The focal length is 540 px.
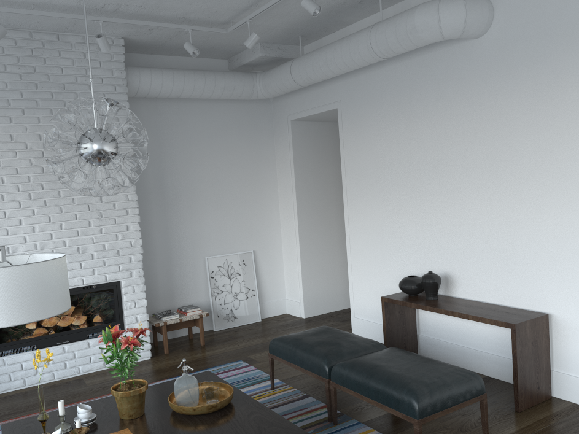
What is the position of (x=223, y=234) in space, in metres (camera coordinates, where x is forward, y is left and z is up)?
(6.60, 0.80, -0.21)

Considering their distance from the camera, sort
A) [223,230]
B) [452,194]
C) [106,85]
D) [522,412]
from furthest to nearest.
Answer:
[223,230] > [106,85] > [452,194] > [522,412]

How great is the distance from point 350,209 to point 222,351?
6.55ft

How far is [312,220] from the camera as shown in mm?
6803

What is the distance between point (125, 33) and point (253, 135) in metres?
2.06

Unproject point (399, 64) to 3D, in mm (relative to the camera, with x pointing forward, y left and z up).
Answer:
(4968, -1001, 1386)

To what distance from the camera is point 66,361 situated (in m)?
5.13

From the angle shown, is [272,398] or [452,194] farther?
[452,194]

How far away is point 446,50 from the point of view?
449cm

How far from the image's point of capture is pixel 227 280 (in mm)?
6573

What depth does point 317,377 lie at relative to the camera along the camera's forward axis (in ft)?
12.6

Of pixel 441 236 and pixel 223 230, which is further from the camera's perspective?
pixel 223 230

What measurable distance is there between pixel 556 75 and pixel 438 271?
6.14 feet

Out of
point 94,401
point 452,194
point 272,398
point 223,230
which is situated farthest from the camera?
point 223,230

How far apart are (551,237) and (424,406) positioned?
165cm

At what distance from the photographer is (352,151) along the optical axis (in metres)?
5.65

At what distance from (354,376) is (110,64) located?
12.3ft

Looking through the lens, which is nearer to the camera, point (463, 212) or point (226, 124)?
point (463, 212)

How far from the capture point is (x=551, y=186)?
382 centimetres

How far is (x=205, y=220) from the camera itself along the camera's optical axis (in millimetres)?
6475

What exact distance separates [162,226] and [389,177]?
104 inches

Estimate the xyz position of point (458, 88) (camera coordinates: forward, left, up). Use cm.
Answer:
(442, -138, 105)

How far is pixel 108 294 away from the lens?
532 centimetres
